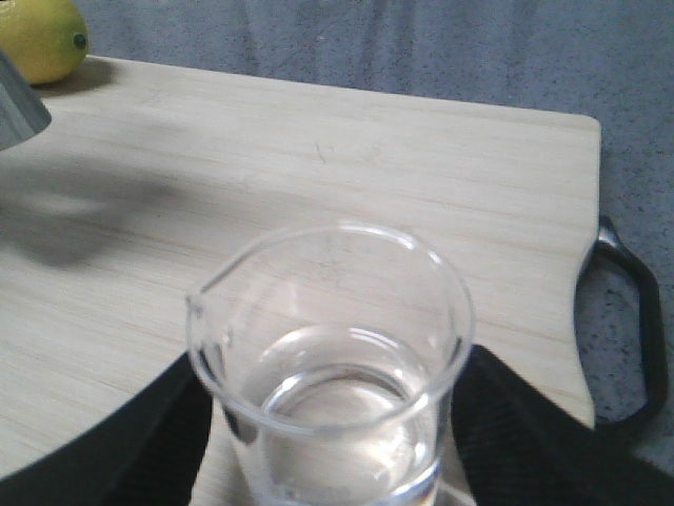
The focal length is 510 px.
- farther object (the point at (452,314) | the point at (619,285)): the point at (619,285)
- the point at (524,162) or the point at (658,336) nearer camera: the point at (658,336)
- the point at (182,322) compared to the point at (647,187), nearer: the point at (182,322)
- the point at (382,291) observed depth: 6.6 inches
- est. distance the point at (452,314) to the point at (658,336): 2.8 inches
